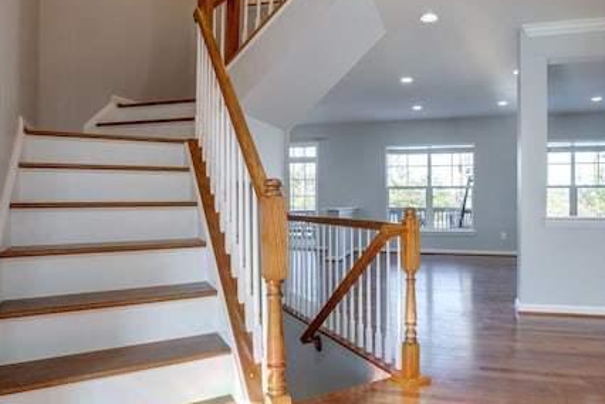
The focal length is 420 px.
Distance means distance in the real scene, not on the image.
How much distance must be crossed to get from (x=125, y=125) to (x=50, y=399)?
248 cm

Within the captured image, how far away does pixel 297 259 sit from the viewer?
411 cm

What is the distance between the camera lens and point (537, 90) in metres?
3.63

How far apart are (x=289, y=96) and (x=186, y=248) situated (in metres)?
2.22

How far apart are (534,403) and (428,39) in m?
3.22

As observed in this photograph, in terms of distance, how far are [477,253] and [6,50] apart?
24.6ft

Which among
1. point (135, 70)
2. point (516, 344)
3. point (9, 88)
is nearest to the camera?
point (9, 88)

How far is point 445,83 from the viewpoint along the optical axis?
553cm

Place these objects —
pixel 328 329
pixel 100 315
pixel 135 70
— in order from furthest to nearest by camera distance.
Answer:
pixel 135 70 → pixel 328 329 → pixel 100 315

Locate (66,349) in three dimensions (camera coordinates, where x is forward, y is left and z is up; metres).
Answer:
(1.84, 0.94, -0.59)

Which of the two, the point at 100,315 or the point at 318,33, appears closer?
the point at 100,315

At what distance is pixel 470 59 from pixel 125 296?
13.7 ft

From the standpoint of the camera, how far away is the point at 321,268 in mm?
3745

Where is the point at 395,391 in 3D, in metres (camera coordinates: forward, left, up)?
(2.31, -0.52, -1.05)

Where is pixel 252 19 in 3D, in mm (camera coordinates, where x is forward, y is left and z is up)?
(3765, 422, 1603)

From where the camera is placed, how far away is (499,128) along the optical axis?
25.2ft

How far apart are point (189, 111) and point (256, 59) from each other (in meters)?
0.68

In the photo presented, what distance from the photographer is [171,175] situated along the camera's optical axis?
2.69m

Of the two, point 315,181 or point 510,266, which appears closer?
point 510,266

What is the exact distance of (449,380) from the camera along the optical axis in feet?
7.94

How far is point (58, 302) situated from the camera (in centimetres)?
191

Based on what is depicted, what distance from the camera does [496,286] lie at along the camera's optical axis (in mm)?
5023

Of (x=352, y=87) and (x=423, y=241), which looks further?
(x=423, y=241)
